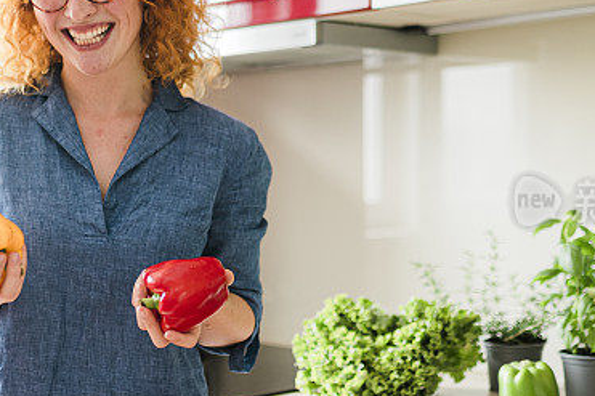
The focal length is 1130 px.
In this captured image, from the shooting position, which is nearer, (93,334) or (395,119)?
(93,334)

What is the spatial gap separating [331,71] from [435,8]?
51cm

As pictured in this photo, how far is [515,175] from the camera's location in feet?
6.65

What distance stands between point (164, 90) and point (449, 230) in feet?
2.61

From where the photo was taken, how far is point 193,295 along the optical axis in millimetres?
1246

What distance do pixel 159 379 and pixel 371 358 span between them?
51 cm

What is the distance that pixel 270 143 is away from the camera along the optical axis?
2.43 meters

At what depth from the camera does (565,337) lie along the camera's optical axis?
187 centimetres

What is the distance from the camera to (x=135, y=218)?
1401 millimetres

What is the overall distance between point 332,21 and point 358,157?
1.38 feet

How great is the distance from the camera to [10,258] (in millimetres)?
1245

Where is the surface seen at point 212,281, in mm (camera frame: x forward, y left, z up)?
(1277, 97, -95)

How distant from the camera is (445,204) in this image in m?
2.12

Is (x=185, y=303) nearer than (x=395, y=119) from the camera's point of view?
Yes

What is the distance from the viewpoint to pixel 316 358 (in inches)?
73.4

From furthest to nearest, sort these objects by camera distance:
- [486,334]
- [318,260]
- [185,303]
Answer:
[318,260] > [486,334] > [185,303]

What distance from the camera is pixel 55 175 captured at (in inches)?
55.0

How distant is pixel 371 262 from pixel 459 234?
0.22 m

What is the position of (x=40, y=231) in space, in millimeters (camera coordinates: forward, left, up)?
(1377, 317, -42)

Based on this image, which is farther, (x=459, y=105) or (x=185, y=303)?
(x=459, y=105)

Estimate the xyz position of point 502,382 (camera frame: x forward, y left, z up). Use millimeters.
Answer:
(1734, -311, -280)

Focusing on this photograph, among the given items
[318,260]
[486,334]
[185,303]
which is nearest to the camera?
[185,303]

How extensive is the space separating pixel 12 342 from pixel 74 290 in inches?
3.9
